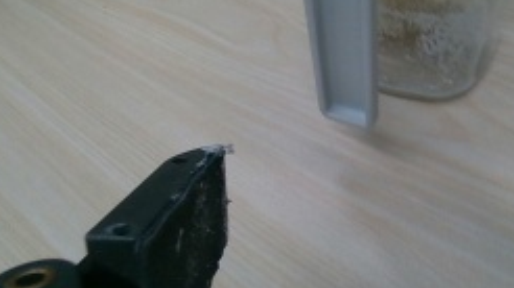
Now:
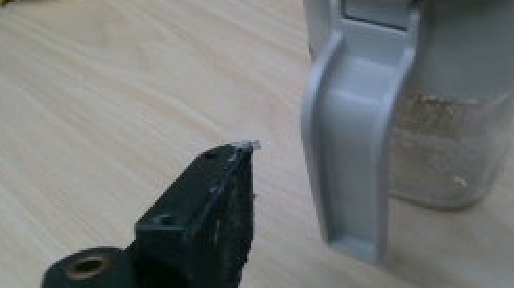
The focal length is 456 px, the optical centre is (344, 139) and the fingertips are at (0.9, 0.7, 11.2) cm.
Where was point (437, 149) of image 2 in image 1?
[424, 27]
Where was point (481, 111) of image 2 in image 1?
out of view
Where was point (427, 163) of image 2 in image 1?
[416, 46]
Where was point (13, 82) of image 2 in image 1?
[38, 9]
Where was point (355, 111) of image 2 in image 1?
out of view
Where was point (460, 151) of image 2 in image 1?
[445, 29]
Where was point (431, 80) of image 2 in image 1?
out of view
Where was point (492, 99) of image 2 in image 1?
out of view
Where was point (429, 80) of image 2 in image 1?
out of view
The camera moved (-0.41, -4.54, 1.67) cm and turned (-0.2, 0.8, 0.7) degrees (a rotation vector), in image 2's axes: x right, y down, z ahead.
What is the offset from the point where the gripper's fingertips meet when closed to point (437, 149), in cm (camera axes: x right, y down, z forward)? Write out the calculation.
Match in image 1: (424, 27)
Lens distortion: small
With the camera's turn undone = (424, 27) rotated by (0.2, -0.8, -0.7) degrees = (416, 25)
Shift in y = 25 − 149 = -124 px
Pixels from centre = 25 − 139 = -114 px
Depth = (focal length × move down − pixels from centre × move ahead) ÷ shift = (456 × (-4.54) − (-114) × 1.67) ÷ (-124) = (-2070.24 − (-190.38)) ÷ (-124) = -1879.86 ÷ (-124) = 15.2 cm
Right of the camera = (x − centre x) × depth ÷ focal length = (437 − 344) × 15.2 ÷ 456 = 3.1 cm
Down from the camera = (y − centre y) × depth ÷ focal length = (149 − 139) × 15.2 ÷ 456 = 0.3 cm
From the fingertips = (right, down, depth) − fingertips = (3.1, 0.3, 15.2) − (0.9, 0.7, 11.2) = (2.2, -0.4, 4.0) cm
Would closing now pinch that exact spot? no
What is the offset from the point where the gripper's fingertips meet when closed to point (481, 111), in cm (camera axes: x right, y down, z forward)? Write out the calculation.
Match in image 1: out of view, so can't triangulate
Depth by eye ≈ 13.7 cm
Right of the camera = (x − centre x) × depth ÷ focal length = (481 − 344) × 13.7 ÷ 456 = 4.1 cm
Down from the camera = (y − centre y) × depth ÷ focal length = (111 − 139) × 13.7 ÷ 456 = -0.8 cm
From the fingertips = (right, down, depth) − fingertips = (4.1, -0.8, 13.7) − (0.9, 0.7, 11.2) = (3.2, -1.5, 2.5) cm
Would closing now pinch that exact spot? no
